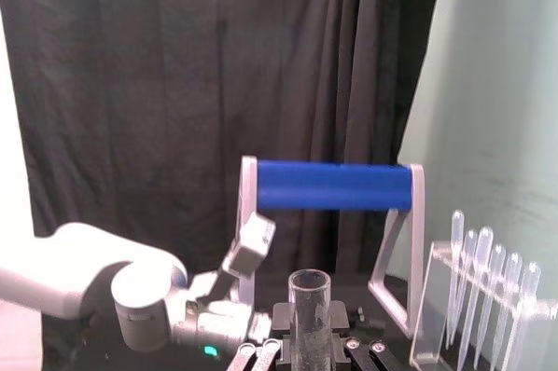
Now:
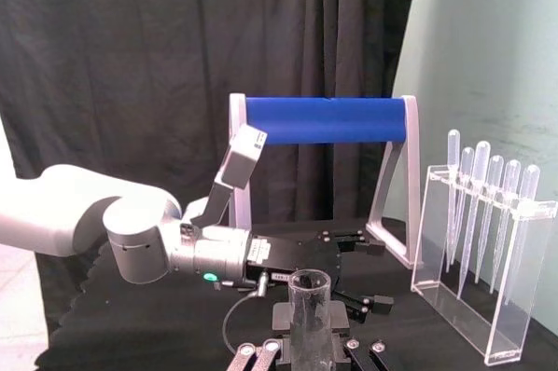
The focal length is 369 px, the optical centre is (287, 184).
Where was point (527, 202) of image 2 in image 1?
[527, 301]
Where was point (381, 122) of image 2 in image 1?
[387, 191]
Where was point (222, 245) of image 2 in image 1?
[224, 320]
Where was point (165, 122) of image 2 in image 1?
[177, 158]
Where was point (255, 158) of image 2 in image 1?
[262, 253]
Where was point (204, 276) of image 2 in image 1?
[205, 349]
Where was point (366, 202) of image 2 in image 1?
[369, 257]
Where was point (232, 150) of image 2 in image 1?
[242, 244]
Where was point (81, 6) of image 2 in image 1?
[107, 45]
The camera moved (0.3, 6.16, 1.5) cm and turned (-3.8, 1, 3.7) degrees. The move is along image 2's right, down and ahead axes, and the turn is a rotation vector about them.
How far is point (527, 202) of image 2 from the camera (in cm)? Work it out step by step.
In image 1: (527, 301)
Lens distortion: small
Corrected for the turn = (527, 301) rotated by (3.8, -1, -3.7) degrees = (520, 259)
Disparity in y = 259 - 202 = 57 px
Pixels from centre = 259 - 184 = 75 px
Depth = (focal length × move down - pixels from centre × move ahead) / disparity = (369 × 6.16 - 75 × 1.5) / 57 = (2273.04 - 112.5) / 57 = 2160.54 / 57 = 37.9 cm
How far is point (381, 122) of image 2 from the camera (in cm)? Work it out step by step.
In image 1: (387, 191)
Lens distortion: small
Corrected for the turn = (387, 191) rotated by (3.8, -1, -3.7) degrees = (380, 160)
Disparity in y = 160 - 122 = 38 px
Pixels from centre = 160 - 184 = -24 px
Depth = (focal length × move down - pixels from centre × move ahead) / disparity = (369 × 6.16 - (-24) × 1.5) / 38 = (2273.04 - (-36)) / 38 = 2309.04 / 38 = 60.8 cm
